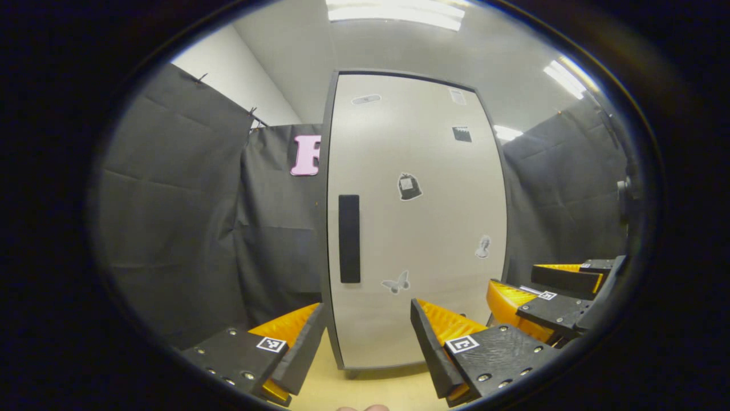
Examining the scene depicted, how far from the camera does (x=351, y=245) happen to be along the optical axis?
0.280 m

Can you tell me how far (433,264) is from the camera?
28.7 cm

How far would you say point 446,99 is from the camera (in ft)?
1.071

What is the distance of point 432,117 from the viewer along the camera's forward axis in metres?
0.318

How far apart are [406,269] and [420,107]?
0.363 meters

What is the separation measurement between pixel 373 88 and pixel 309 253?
898 millimetres

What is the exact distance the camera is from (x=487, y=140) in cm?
31.8

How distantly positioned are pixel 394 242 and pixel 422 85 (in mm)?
408

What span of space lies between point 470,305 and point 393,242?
239 millimetres

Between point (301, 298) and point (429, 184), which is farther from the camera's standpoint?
point (301, 298)

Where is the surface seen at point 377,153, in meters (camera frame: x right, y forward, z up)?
(0.024, 0.303, 0.107)

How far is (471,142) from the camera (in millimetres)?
316

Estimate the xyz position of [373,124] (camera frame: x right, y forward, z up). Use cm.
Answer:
(1.7, 30.9, 17.9)

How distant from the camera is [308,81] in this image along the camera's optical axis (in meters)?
2.101

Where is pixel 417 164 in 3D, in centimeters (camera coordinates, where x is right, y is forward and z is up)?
(9.4, 30.4, 8.9)

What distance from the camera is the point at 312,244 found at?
94.2 centimetres

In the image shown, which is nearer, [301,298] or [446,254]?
[446,254]

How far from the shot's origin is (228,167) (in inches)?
34.21

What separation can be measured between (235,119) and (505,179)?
57.08 inches

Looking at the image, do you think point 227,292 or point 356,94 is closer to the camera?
point 356,94

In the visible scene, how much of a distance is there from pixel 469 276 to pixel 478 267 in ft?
0.088
